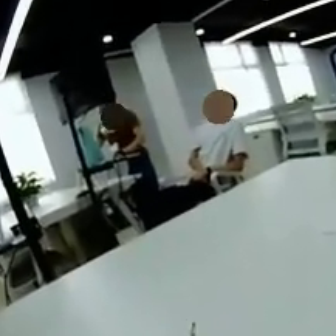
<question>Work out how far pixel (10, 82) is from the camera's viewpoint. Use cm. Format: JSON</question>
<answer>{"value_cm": 426.2}</answer>
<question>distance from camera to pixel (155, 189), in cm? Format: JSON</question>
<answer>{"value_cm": 255.9}</answer>
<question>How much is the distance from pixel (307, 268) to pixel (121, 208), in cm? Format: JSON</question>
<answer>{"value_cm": 206.4}</answer>
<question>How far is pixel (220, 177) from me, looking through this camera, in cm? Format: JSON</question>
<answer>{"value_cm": 217.4}</answer>
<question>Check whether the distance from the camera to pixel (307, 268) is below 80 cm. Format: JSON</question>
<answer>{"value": true}</answer>
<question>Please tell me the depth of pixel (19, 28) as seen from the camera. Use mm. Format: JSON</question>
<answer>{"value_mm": 2761}</answer>
